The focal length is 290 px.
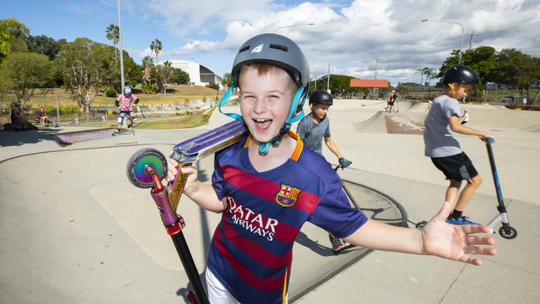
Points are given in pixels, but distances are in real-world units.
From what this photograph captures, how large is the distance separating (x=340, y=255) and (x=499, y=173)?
21.1ft

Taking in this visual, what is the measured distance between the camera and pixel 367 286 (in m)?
2.87

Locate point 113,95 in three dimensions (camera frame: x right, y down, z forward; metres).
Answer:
(-39.55, -14.16, 73.12)

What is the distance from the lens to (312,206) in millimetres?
1532

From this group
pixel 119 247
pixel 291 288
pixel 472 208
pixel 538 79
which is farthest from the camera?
pixel 538 79

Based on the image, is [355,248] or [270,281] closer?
[270,281]

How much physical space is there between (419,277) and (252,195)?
98.4 inches

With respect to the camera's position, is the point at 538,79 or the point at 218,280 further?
the point at 538,79

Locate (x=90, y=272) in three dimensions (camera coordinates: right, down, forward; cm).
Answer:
(-208, 140, 336)

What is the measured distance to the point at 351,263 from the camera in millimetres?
3217

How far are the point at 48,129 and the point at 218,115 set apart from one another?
9.91 meters

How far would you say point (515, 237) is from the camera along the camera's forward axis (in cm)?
402

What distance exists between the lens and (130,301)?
2.88 m

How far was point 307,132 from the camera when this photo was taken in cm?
446

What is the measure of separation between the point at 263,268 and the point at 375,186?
5.38 meters

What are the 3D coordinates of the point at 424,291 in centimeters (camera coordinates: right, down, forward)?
(152, 138, 286)

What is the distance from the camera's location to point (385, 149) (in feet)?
36.2

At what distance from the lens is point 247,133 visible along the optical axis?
69.9 inches

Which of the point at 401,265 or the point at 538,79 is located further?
the point at 538,79

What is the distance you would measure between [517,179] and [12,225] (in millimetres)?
10146

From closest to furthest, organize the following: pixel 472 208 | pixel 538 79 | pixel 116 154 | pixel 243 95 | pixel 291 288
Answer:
pixel 243 95 < pixel 291 288 < pixel 472 208 < pixel 116 154 < pixel 538 79

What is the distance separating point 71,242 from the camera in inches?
160

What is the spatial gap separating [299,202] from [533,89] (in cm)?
7443
